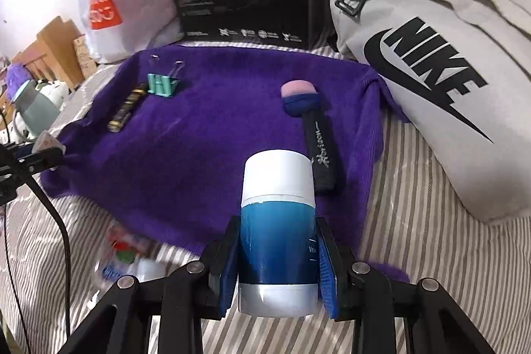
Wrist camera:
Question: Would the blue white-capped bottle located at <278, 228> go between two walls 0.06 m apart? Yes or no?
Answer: Yes.

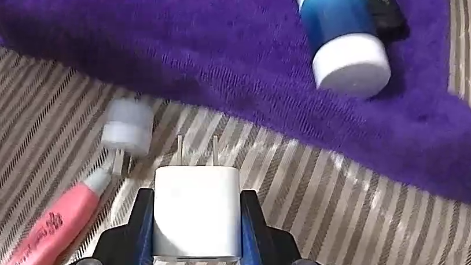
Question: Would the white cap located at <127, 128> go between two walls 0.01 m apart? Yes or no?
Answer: No.

